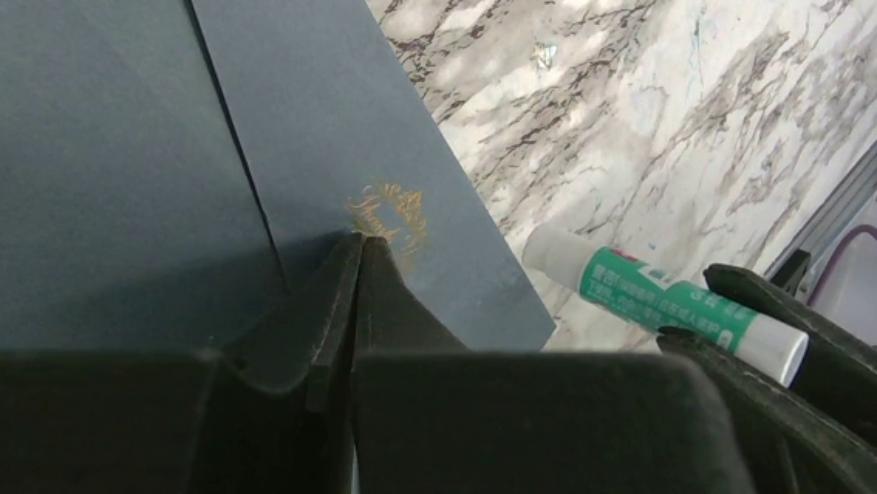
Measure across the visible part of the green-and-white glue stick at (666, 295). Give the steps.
True span ≈ 1.7 cm
Endpoints: (651, 331), (675, 277)
Span in pixels = sqrt((675 - 651)^2 + (331 - 277)^2) = 59 px
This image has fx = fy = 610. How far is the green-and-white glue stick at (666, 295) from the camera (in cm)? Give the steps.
Depth = focal length * true span / span in pixels = 610 * 1.7 / 59 = 17.6 cm
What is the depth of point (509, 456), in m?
0.031
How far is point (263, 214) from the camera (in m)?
0.130
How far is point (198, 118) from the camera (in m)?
0.113
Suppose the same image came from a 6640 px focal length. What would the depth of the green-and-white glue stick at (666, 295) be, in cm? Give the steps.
Depth = focal length * true span / span in pixels = 6640 * 1.7 / 59 = 191.3 cm
